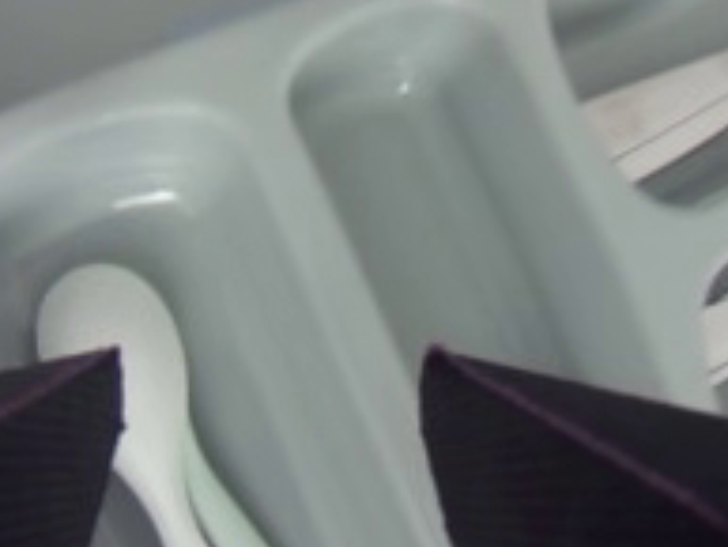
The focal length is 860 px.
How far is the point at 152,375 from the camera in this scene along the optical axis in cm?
15.9

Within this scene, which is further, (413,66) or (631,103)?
(631,103)

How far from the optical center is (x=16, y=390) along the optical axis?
82 mm

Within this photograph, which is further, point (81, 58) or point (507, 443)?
point (81, 58)

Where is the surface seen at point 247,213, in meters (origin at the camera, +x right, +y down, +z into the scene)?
(-0.020, -0.010, 0.146)

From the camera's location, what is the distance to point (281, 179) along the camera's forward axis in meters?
0.140

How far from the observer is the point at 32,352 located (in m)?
0.154

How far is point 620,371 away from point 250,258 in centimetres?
7.0

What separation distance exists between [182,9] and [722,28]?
143 millimetres

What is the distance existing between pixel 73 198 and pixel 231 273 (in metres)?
0.032

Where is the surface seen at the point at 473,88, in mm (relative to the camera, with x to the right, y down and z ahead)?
(21, -35, 160)

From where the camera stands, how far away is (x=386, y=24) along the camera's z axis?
15.1 centimetres

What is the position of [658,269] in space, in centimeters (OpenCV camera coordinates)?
(5.2, 0.0, 14.7)

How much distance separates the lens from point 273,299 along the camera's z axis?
0.487ft

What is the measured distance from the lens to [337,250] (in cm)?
13.9

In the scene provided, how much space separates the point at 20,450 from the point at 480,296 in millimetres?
115

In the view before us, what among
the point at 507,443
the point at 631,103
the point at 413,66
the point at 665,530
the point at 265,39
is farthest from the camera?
the point at 631,103

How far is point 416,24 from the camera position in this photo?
6.06 inches

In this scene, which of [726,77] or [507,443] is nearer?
[507,443]

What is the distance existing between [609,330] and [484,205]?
37 mm

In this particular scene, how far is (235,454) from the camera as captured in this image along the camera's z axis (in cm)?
16.6

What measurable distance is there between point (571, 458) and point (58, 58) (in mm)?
148

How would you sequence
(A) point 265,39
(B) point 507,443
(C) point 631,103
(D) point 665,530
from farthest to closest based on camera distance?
(C) point 631,103, (A) point 265,39, (B) point 507,443, (D) point 665,530
